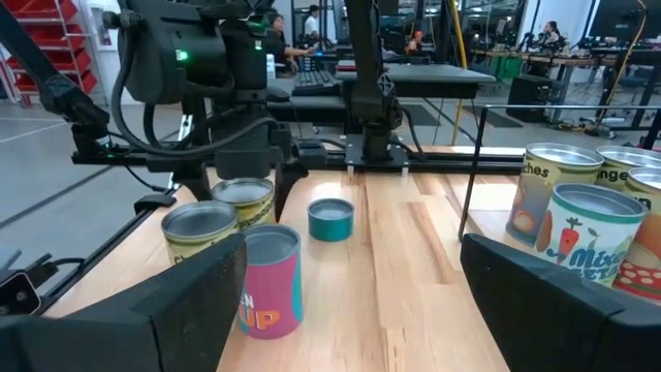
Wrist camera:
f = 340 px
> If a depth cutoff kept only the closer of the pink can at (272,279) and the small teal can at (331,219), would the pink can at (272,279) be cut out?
No
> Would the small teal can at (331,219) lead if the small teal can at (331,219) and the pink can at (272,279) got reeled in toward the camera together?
No
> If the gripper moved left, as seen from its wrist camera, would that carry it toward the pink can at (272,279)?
Yes
